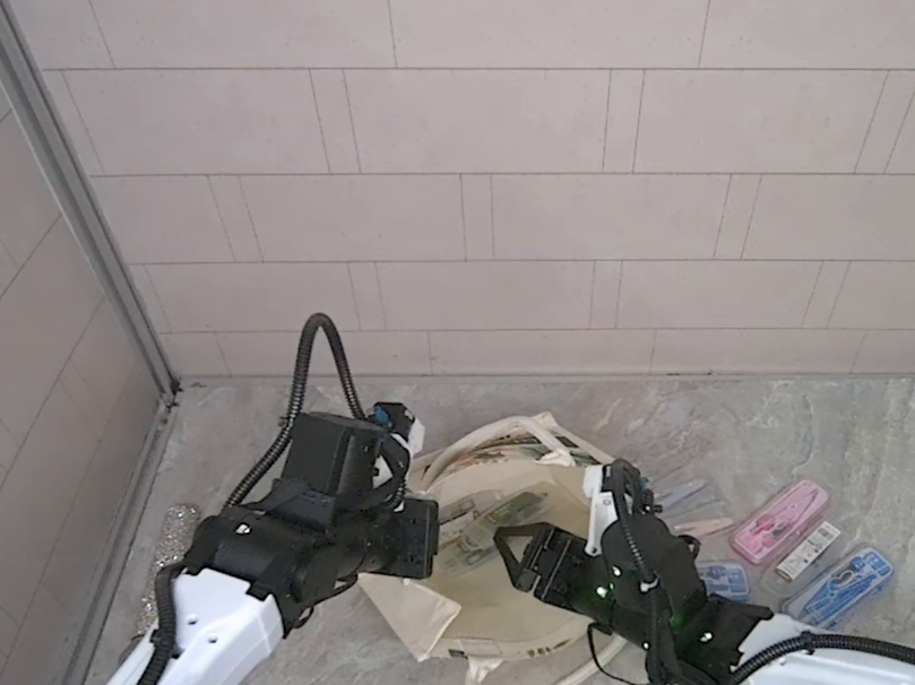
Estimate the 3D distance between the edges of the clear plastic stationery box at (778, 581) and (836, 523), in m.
0.110
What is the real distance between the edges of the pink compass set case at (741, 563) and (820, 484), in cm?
16.0
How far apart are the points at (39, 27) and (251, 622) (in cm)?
74.2
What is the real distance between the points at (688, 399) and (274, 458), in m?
0.729
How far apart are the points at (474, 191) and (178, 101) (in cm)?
34.8
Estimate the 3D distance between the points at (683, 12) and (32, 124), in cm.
71.0
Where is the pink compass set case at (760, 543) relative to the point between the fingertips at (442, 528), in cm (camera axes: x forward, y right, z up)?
23.2, 36.6, -4.1
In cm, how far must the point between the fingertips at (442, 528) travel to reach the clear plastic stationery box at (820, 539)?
49.1
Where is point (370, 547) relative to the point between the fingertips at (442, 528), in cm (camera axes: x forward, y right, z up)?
-14.3, -4.2, -0.1
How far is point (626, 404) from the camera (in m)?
1.184
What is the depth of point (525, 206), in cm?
103.5
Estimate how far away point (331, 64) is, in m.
0.906
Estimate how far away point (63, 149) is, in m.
0.949
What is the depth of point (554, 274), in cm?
111.5
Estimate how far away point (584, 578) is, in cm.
73.1
